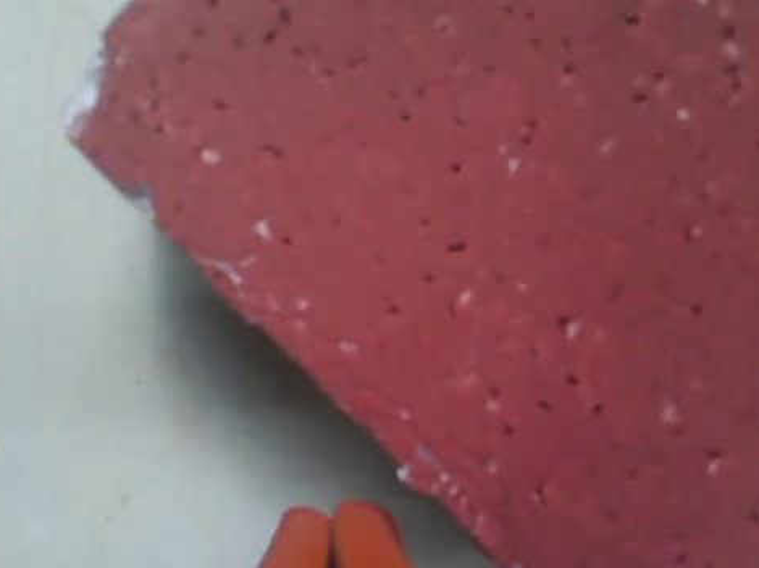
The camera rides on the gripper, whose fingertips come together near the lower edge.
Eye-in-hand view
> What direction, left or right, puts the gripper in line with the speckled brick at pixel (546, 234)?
right
